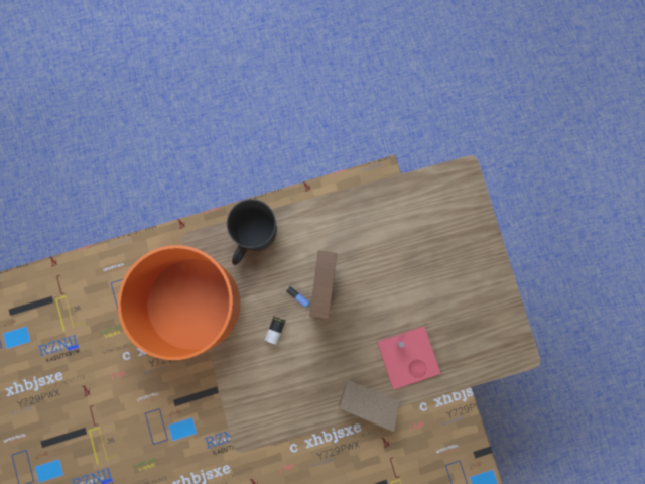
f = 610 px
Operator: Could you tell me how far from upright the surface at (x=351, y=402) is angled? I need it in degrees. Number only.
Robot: 38
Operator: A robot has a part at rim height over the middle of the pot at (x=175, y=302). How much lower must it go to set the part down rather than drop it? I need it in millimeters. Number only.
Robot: 153
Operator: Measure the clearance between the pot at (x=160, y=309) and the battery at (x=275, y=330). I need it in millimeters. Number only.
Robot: 64
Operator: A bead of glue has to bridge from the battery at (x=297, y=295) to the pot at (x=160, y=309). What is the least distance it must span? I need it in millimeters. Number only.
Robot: 91
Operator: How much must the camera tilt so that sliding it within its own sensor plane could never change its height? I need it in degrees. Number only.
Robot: 7
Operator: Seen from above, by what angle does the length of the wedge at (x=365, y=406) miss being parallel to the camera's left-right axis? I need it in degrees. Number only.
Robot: 23
